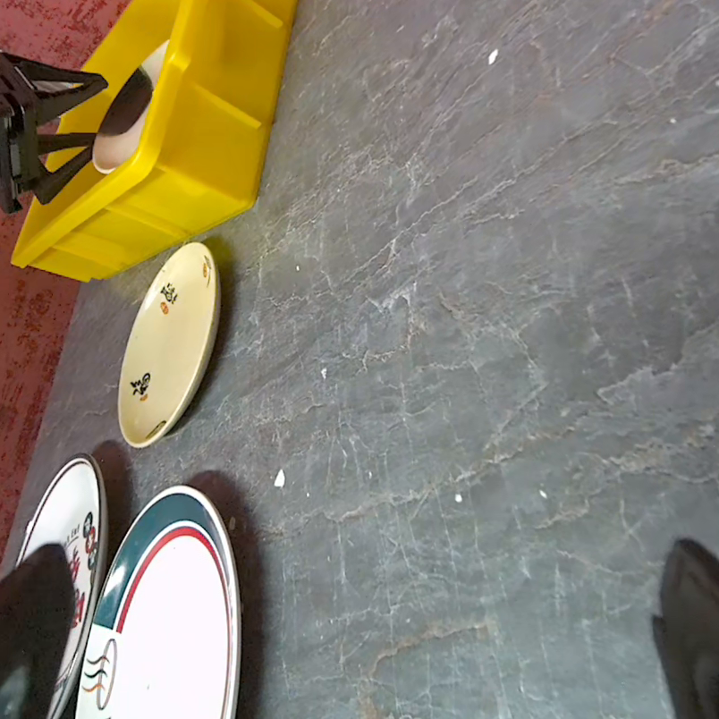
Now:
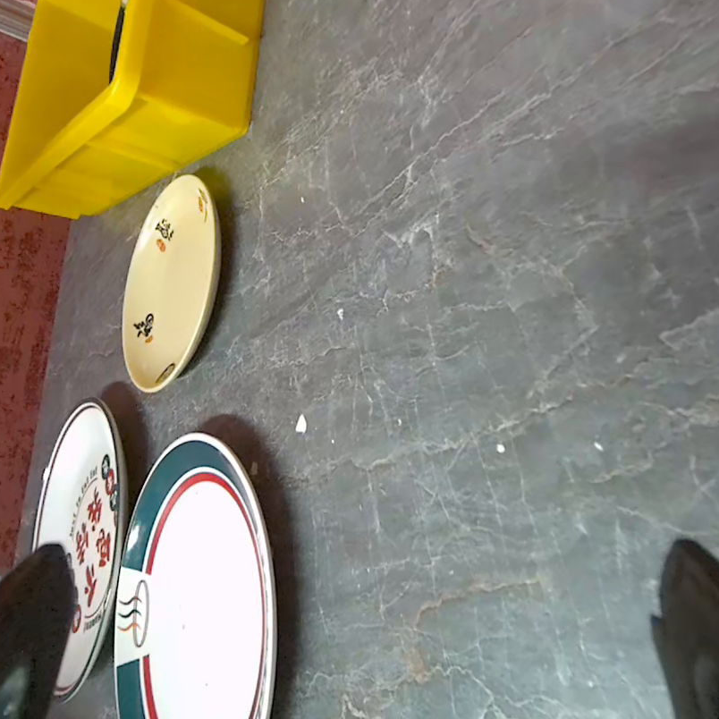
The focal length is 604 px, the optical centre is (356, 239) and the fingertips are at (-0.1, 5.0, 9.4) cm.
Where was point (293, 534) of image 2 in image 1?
[264, 588]
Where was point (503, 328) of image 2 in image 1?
[465, 386]
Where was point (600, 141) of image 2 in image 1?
[554, 222]
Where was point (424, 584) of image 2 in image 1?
[382, 633]
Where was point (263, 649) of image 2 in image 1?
[224, 704]
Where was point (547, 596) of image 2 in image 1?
[493, 639]
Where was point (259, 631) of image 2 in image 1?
[222, 686]
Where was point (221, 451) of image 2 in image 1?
[202, 504]
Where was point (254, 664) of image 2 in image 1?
out of view
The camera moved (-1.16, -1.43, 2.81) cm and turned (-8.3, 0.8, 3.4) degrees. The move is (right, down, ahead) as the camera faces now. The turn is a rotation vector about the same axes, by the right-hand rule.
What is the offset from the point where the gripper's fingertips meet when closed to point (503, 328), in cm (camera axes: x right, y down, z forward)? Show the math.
Same point in image 1: (465, 386)
Lens distortion: small
With the camera's turn undone = (465, 386) rotated by (8.3, -0.8, -3.4) degrees = (460, 289)
Parallax in x = 460 − 503 = -43 px
Pixels from centre = 460 − 356 = 104 px
Depth = (focal length × move right − pixels from centre × move ahead) ÷ parallax = (604 × (-1.16) − 104 × 2.81) ÷ (-43) = (-700.64 − 292.24) ÷ (-43) = -992.88 ÷ (-43) = 23.1 cm
Right of the camera ≈ 5.6 cm
Down from the camera ≈ 3.2 cm
Offset = (right, down, depth) − fingertips = (5.6, 3.2, 23.1) − (-0.1, 5.0, 9.4) = (5.7, -1.8, 13.7) cm
Between the fingers? no
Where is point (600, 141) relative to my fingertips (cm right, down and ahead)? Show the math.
Same point in image 1: (554, 222)
Lens distortion: small
With the camera's turn undone = (554, 222) rotated by (8.3, -0.8, -3.4) degrees = (544, 122)
Parallax in x = 544 − 600 = -56 px
Pixels from centre = 544 − 356 = 188 px
Depth = (focal length × move right − pixels from centre × move ahead) ÷ parallax = (604 × (-1.16) − 188 × 2.81) ÷ (-56) = (-700.64 − 528.28) ÷ (-56) = -1228.92 ÷ (-56) = 21.9 cm
Right of the camera ≈ 8.9 cm
Down from the camera ≈ -3.3 cm
Offset = (right, down, depth) − fingertips = (8.9, -3.3, 21.9) − (-0.1, 5.0, 9.4) = (9.0, -8.3, 12.5) cm
Between the fingers? no
